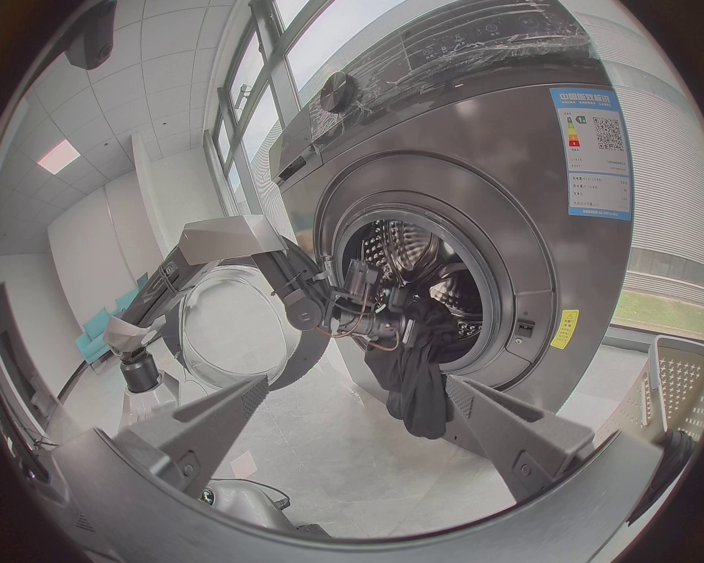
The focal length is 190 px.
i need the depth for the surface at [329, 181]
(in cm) 30.1 centimetres.
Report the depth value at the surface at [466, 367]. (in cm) Estimated at 26.9 centimetres.
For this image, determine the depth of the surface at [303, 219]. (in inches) It's about 16.4 inches away.
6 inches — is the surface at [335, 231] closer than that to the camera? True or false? false
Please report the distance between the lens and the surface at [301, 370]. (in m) 0.492 metres.
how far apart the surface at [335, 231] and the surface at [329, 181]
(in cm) roughly 9.7 centimetres
